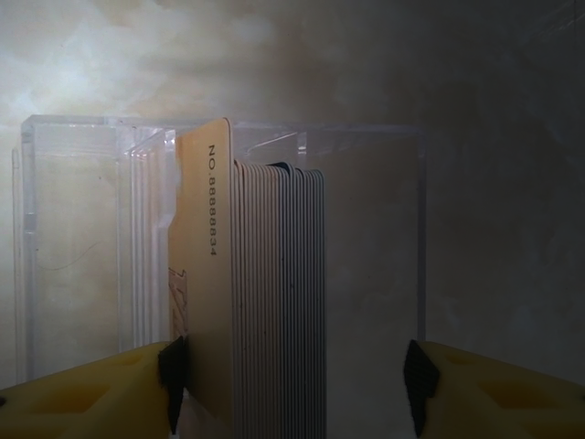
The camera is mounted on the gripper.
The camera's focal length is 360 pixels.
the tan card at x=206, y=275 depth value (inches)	4
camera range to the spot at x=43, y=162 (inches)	5
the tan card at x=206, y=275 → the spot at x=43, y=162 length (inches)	3
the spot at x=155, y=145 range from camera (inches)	5
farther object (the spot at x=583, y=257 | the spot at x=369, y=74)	spot at x=583, y=257
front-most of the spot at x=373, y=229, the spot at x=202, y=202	spot at x=202, y=202
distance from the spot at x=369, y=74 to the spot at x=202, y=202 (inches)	4
